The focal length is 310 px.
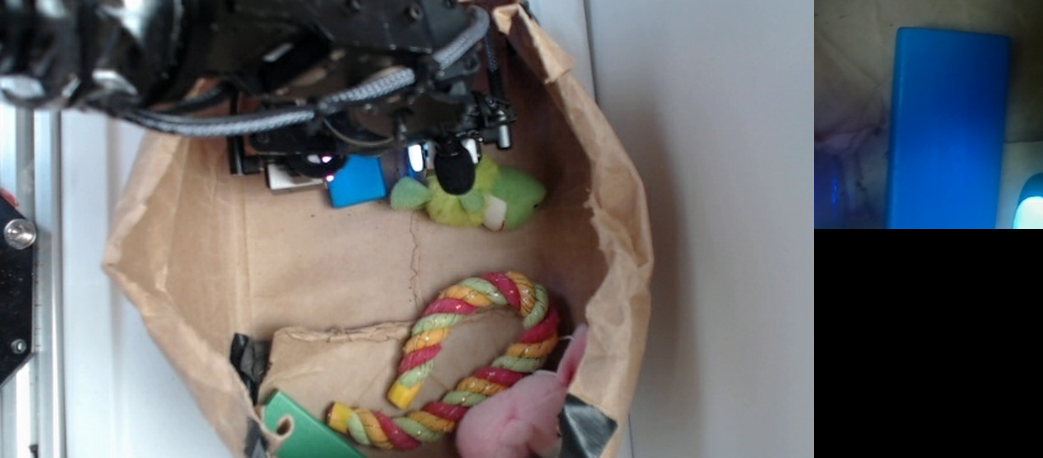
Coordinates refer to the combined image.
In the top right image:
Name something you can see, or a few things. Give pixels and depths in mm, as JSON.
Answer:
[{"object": "blue block", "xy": [947, 146], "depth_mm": 79}]

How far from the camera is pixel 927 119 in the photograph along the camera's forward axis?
78mm

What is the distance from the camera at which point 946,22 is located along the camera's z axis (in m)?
0.09

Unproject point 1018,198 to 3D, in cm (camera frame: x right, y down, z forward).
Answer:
(2.5, 2.3, 8.9)

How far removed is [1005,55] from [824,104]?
54 mm

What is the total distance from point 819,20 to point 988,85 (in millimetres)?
55

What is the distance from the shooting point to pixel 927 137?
0.08 meters

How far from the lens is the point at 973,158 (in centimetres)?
8.0

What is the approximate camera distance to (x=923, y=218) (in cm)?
8.0

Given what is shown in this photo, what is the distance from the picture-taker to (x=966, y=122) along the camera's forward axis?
0.08m

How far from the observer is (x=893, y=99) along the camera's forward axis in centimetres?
7.9

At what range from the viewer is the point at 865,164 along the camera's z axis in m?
0.10

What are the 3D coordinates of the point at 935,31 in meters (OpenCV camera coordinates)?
(0.002, -0.021, 0.076)

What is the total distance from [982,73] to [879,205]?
5.1 centimetres

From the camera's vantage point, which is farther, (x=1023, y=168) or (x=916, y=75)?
(x=1023, y=168)

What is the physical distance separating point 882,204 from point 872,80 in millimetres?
39
